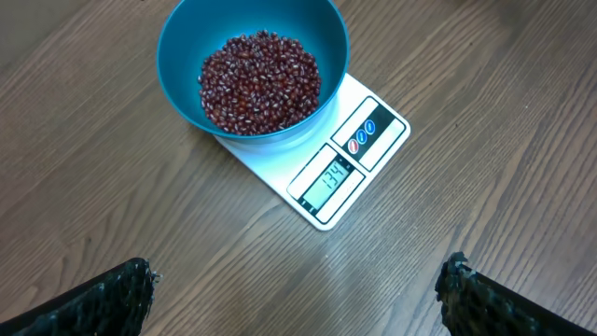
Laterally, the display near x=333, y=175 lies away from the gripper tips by 36 millimeters to the right.
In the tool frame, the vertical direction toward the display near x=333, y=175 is down.
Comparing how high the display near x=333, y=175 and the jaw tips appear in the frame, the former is higher.
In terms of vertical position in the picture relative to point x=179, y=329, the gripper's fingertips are further up.
